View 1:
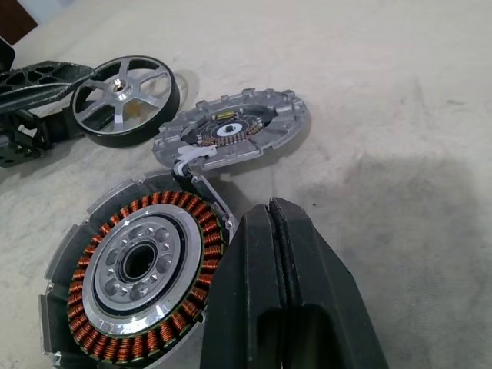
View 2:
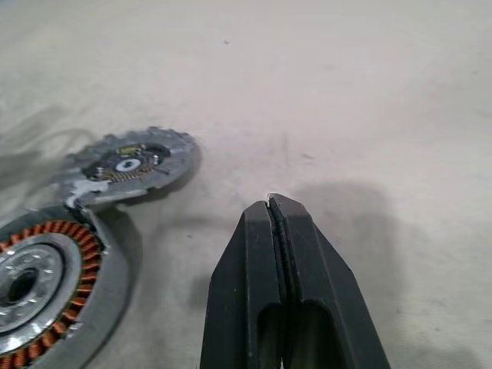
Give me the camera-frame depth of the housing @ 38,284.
about 139 millimetres
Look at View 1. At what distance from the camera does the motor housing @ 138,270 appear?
about 132 millimetres
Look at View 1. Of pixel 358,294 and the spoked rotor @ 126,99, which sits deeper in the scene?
the spoked rotor @ 126,99
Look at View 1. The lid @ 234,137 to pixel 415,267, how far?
about 103 millimetres
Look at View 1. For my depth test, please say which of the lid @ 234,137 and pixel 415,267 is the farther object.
the lid @ 234,137
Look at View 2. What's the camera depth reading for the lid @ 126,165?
about 197 millimetres
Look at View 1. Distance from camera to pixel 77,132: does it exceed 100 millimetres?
yes
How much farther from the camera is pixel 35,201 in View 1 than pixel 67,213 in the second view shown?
56 millimetres
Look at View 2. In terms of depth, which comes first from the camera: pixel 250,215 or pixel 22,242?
pixel 250,215
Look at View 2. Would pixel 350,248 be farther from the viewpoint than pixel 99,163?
no
